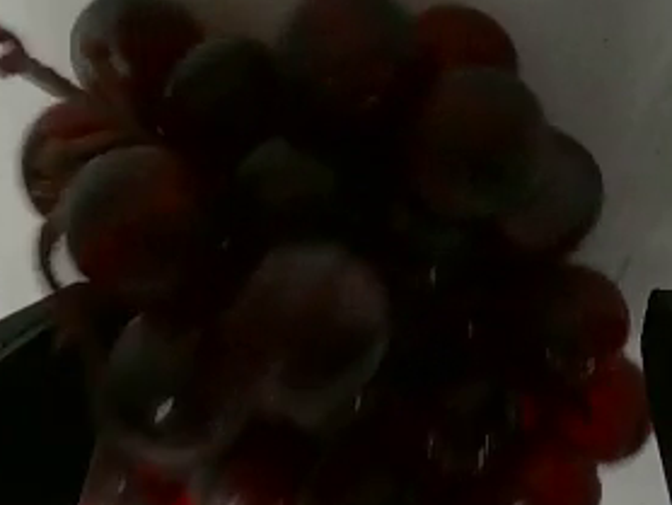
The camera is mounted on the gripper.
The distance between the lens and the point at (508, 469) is 14.7cm.
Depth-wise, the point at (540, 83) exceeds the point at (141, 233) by 3.7cm.
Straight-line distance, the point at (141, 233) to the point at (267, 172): 1.9cm.
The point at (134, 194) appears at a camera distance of 12.4cm.
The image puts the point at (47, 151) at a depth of 15.4cm.
